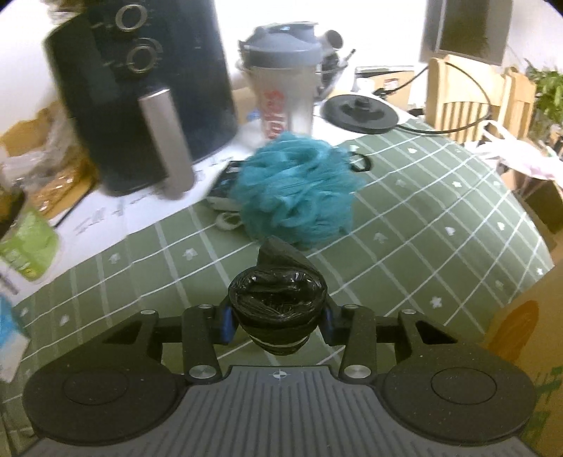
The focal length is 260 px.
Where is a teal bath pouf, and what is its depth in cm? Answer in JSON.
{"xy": [299, 197], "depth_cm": 20.1}
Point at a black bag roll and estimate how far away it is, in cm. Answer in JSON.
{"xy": [278, 312], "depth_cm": 10.9}
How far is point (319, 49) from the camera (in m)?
0.23
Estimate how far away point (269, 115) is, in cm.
29.7
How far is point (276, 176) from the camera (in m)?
0.20
